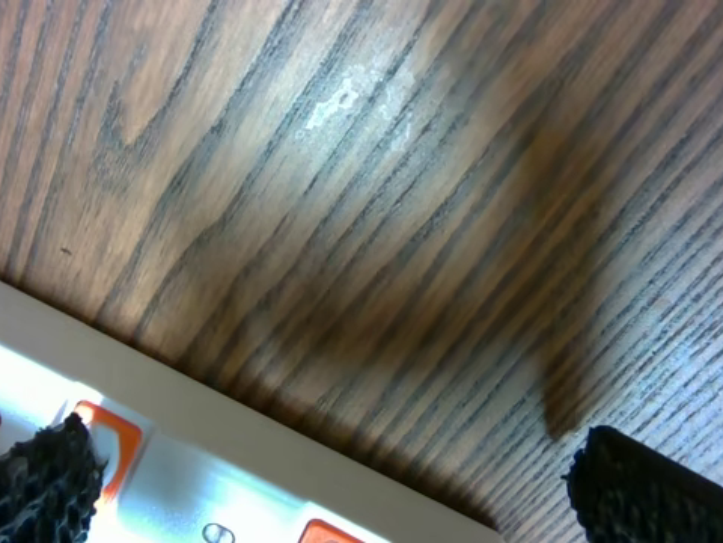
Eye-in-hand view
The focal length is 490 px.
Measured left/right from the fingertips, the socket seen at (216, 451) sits 3 centimetres left.
